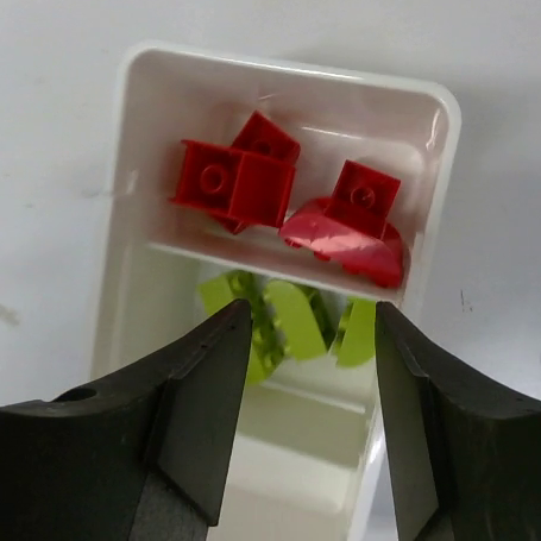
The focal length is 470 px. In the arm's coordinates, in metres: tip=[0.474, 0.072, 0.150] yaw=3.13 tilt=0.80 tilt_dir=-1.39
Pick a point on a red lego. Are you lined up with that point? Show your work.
Red lego: pixel (344, 226)
Spot straight below the gripper: (348, 278)
Error right in the picture ≈ -0.002 m
Error up in the picture ≈ 0.024 m
Picture right, in the arm's axes = (cos(yaw), sin(yaw)) = (cos(3.13), sin(3.13)) = (-1.000, 0.012)
Picture up, in the arm's axes = (-sin(yaw), cos(yaw)) = (-0.012, -1.000)
Move = error right · picture right + error up · picture up = -0.002 · (-1.000, 0.012) + 0.024 · (-0.012, -1.000) = (0.002, -0.024) m
Goal = tip + move = (0.474, 0.072) + (0.002, -0.024) = (0.476, 0.048) m
Distance to move = √(0.002² + (-0.024)²) = 0.024 m
Lined up (within 0.02 m)? 0.024 ≥ 0.02, so no
